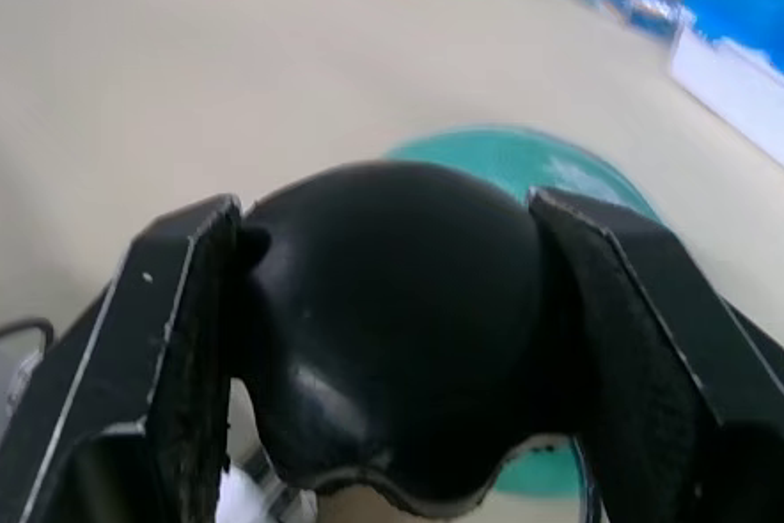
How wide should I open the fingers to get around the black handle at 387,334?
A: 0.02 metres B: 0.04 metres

B

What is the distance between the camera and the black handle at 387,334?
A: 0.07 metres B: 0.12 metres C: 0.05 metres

A

